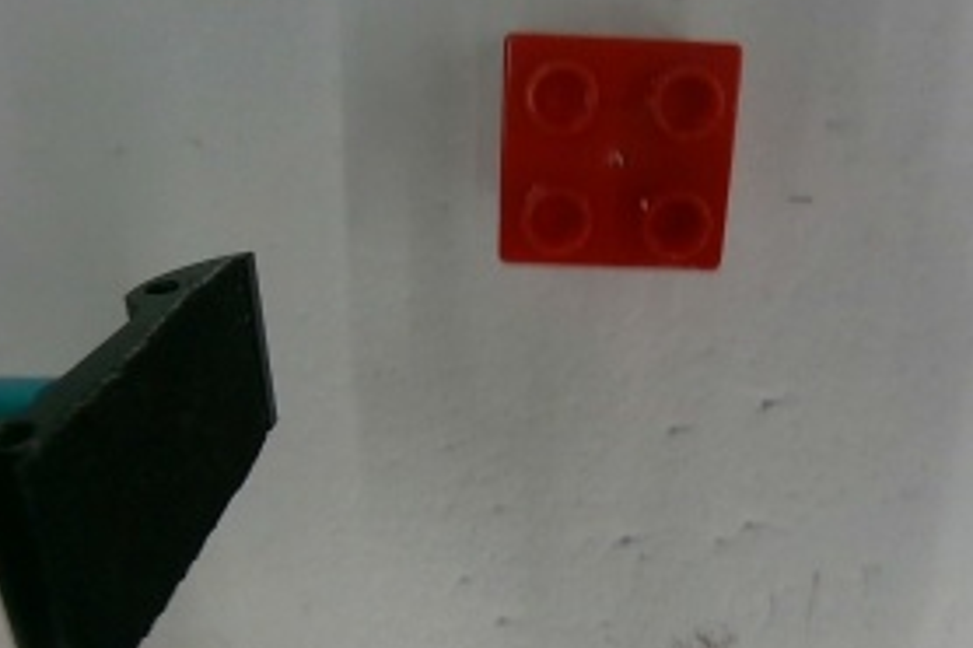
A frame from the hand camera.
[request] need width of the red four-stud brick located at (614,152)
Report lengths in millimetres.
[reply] 30 millimetres.
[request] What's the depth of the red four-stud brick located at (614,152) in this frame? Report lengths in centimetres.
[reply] 9.9 centimetres.
